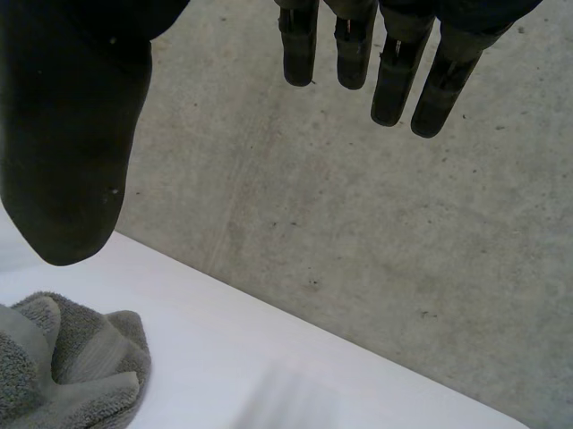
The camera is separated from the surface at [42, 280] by 512 mm.
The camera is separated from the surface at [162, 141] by 729 mm.
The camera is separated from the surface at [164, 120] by 725 mm.
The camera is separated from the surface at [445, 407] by 555 mm.
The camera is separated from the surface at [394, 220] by 620 mm.
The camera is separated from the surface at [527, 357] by 581 mm.
